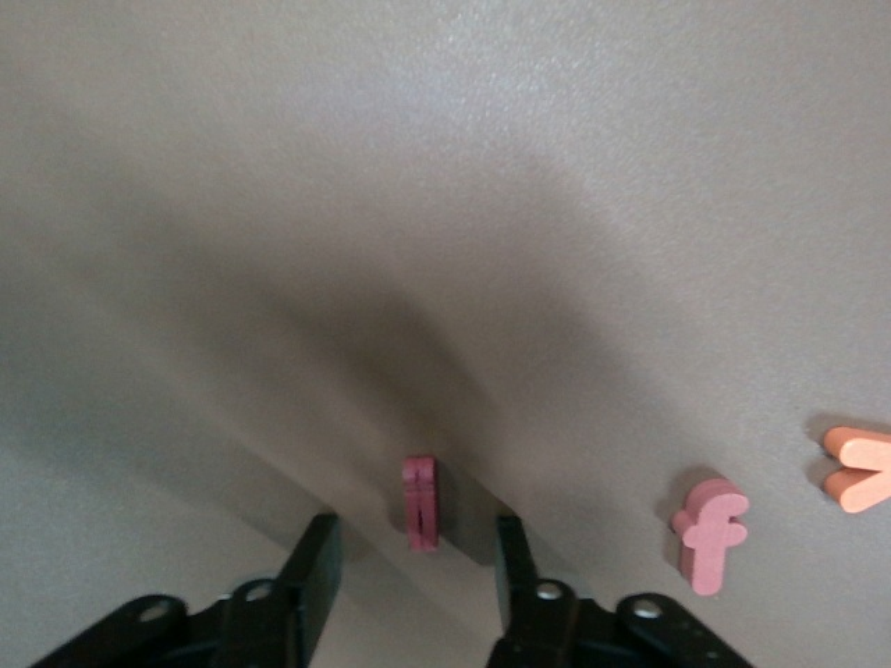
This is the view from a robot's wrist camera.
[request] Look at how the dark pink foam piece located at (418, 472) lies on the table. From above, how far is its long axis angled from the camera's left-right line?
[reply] 87°
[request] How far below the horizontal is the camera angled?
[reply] 73°
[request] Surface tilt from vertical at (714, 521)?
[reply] 84°
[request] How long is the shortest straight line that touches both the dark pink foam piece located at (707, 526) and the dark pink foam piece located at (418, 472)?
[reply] 2.5 inches
